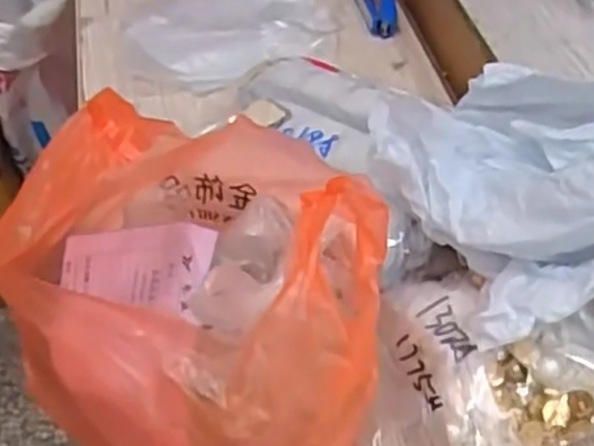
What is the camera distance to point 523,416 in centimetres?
57.9

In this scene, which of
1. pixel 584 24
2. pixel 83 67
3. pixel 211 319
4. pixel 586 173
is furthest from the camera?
pixel 83 67

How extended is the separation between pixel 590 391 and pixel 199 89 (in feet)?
1.81

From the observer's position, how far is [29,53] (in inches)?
49.21

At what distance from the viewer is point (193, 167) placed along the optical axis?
25.04 inches

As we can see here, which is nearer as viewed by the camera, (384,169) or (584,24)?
(384,169)

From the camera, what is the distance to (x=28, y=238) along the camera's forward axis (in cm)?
49.5

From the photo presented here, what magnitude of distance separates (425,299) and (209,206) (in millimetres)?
195

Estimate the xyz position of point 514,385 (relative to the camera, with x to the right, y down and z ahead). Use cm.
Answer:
(16.3, 12.1, 58.6)

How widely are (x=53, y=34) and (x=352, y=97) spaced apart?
26.55 inches

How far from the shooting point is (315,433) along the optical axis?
497 mm

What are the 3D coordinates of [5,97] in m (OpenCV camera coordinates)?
(-0.491, -0.211, 1.341)

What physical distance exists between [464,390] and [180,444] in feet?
0.71

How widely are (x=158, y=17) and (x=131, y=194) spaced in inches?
18.11

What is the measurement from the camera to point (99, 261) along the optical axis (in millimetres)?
615

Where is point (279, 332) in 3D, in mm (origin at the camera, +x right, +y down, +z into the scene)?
(-10, 67, 480)

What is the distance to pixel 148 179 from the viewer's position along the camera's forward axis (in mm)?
642

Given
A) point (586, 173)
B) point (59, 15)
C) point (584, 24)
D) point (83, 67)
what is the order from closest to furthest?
point (586, 173), point (584, 24), point (83, 67), point (59, 15)

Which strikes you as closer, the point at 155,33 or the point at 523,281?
the point at 523,281

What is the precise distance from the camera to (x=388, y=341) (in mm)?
654

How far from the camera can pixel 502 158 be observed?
653 millimetres

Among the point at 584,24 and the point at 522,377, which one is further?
the point at 584,24

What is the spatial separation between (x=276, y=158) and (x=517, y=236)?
0.640 ft
